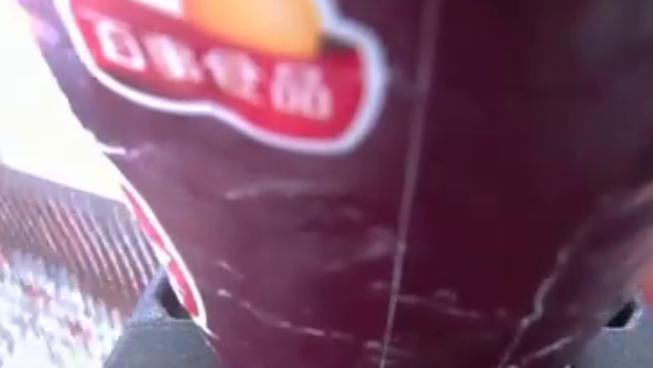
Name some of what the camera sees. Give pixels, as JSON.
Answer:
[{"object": "can", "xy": [435, 117]}]

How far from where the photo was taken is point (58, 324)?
1.269 feet

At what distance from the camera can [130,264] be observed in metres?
0.381

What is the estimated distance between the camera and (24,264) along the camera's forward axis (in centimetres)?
41.7

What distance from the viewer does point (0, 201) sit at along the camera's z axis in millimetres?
414
